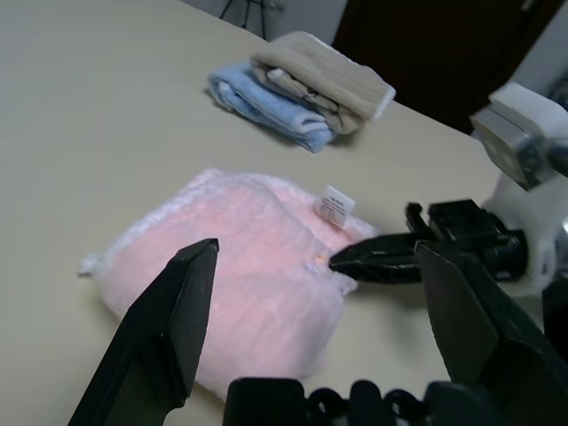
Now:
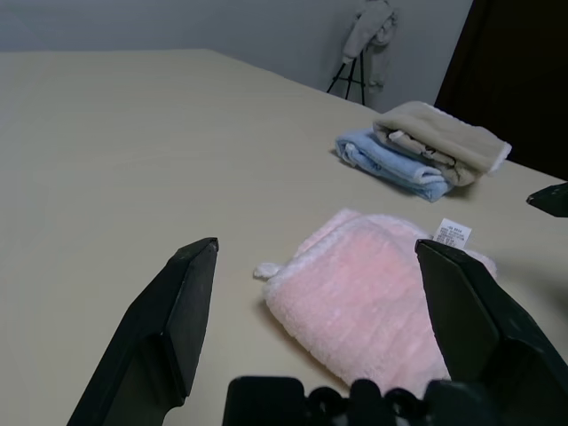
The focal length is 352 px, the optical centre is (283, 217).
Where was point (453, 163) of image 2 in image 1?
[337, 109]
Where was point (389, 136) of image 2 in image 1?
[268, 74]
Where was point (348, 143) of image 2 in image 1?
[221, 82]
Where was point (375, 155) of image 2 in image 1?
[251, 98]
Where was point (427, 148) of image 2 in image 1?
[309, 91]
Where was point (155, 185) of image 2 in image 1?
out of view
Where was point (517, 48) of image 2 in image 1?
out of view
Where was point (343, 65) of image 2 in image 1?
out of view
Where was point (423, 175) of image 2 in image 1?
[304, 122]
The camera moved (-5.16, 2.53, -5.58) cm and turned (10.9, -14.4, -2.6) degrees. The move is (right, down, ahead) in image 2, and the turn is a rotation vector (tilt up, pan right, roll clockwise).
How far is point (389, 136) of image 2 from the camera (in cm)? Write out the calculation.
In image 1: (268, 74)
Lens distortion: small
With the camera's turn undone = (268, 74) rotated by (-10.9, 14.4, 2.6) degrees = (361, 147)
Shift in x = 361 − 389 = -28 px
Pixels from centre = 361 − 283 = 78 px
Depth = (focal length × move right − pixels from centre × move ahead) / shift = (352 × (-5.16) − 78 × (-5.58)) / (-28) = (-1816.32 − (-435.24)) / (-28) = -1381.08 / (-28) = 49.3 cm
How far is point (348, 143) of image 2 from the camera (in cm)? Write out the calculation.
In image 1: (221, 82)
Lens distortion: small
With the camera's turn undone = (221, 82) rotated by (-10.9, 14.4, 2.6) degrees = (316, 155)
Shift in x = 316 − 348 = -32 px
Pixels from centre = 316 − 283 = 33 px
Depth = (focal length × move right − pixels from centre × move ahead) / shift = (352 × (-5.16) − 33 × (-5.58)) / (-32) = (-1816.32 − (-184.14)) / (-32) = -1632.18 / (-32) = 51.0 cm
